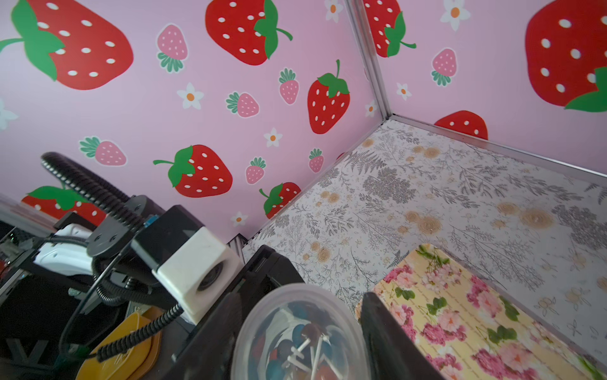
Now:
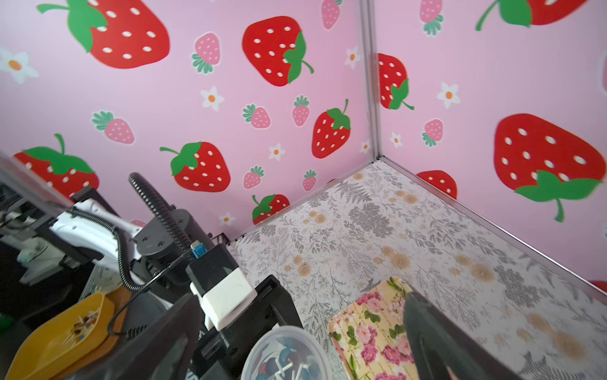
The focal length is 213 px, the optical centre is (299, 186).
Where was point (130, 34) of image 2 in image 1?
[89, 50]
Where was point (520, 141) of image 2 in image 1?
[563, 38]
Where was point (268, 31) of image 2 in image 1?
[231, 5]
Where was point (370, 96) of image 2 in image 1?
[363, 49]
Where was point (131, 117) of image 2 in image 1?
[117, 137]
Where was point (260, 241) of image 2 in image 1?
[275, 234]
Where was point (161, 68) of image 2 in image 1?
[130, 77]
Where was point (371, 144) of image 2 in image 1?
[377, 104]
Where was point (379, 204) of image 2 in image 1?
[395, 167]
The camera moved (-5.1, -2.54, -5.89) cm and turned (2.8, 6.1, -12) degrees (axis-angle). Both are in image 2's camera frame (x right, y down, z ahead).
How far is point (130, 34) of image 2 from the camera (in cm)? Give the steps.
In image 1: (89, 50)
Lens distortion: small, but non-square pixels can throw off triangulation
Estimated depth: about 49.3 cm
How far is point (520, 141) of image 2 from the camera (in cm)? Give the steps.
In image 1: (563, 38)
Lens distortion: small, but non-square pixels can throw off triangulation
Estimated depth: about 44.8 cm
